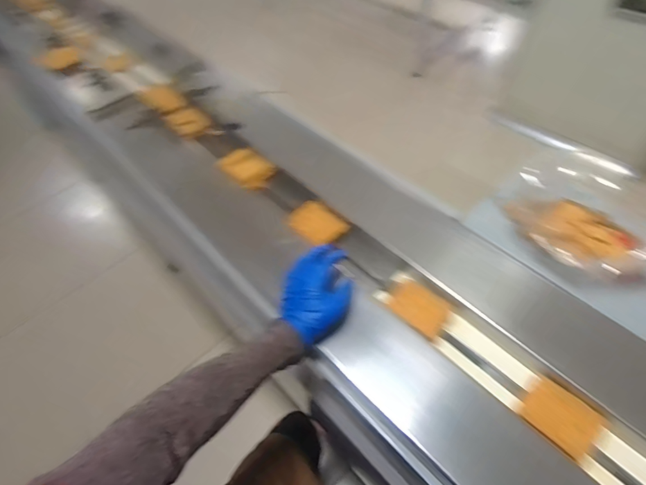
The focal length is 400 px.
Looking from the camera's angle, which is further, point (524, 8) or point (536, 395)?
point (524, 8)

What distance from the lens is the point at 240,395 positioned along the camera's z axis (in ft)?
1.507

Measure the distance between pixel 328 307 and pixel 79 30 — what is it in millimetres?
1384

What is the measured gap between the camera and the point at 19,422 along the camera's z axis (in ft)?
4.977

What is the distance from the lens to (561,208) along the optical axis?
0.681 metres

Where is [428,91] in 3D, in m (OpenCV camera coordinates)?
(0.634, -0.911, 2.388)

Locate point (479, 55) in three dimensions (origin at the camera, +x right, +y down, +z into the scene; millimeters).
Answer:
(951, -1136, 2394)

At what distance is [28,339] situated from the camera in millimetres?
1568

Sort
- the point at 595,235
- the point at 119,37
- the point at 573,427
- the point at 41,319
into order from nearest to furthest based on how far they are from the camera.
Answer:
the point at 573,427, the point at 595,235, the point at 119,37, the point at 41,319

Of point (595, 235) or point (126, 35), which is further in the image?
point (126, 35)

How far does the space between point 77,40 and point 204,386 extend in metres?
1.426

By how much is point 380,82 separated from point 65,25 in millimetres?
1669

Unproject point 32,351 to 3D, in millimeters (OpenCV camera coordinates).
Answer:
(-1154, 433, 1569)

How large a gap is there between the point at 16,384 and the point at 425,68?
99.21 inches

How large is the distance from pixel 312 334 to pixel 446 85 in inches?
90.68

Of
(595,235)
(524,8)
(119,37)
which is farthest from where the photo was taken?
(524,8)

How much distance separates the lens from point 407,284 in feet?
2.090

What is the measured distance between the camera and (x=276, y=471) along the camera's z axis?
67.0 centimetres

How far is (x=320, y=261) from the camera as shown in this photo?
0.602m

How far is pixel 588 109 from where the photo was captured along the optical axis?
5.963 feet

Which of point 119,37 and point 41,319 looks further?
point 41,319

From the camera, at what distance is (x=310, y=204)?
0.740 meters

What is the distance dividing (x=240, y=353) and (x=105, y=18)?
1.291 metres
